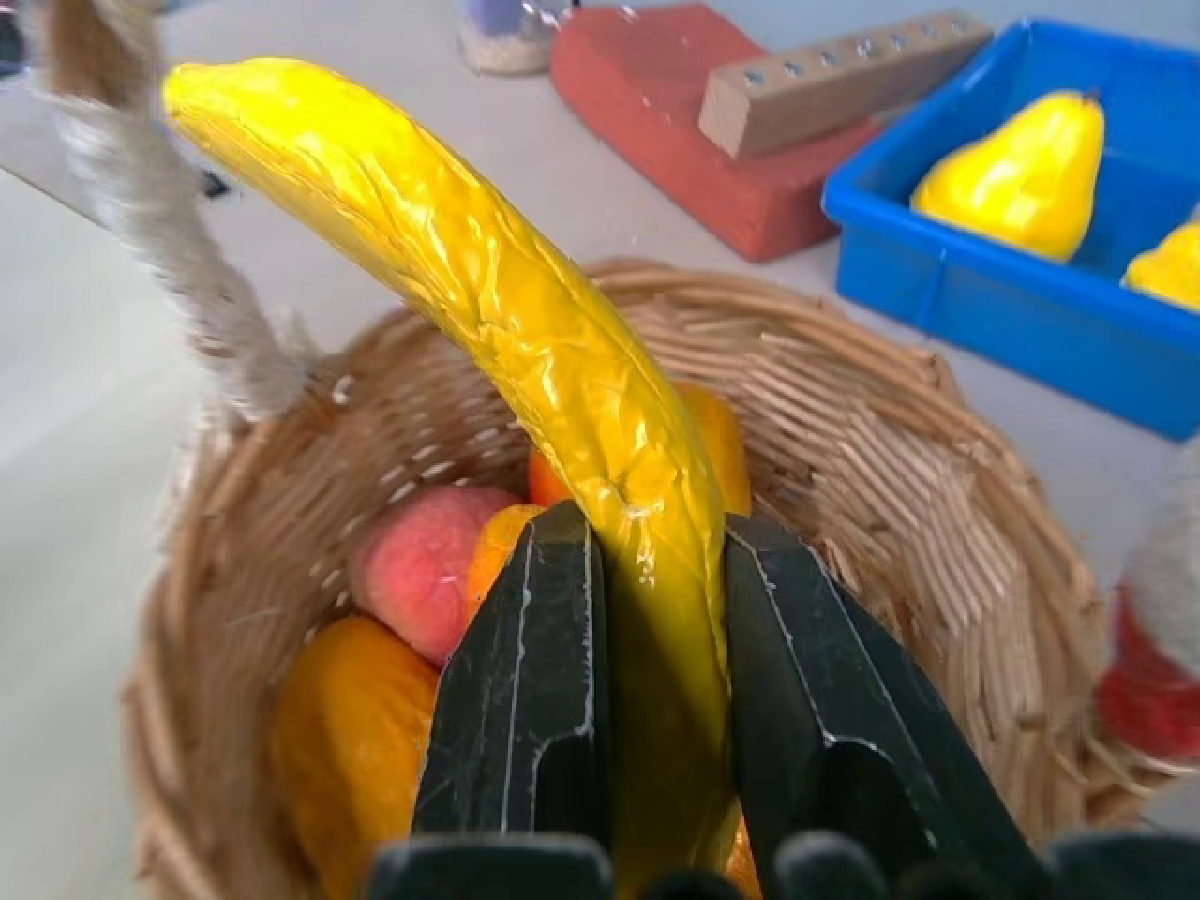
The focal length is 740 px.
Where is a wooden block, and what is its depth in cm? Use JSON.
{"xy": [844, 77], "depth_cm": 39.2}
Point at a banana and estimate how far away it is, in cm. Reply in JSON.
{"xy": [546, 359], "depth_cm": 8.8}
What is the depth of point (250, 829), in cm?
14.7
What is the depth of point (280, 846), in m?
0.16
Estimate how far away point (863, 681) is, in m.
0.06
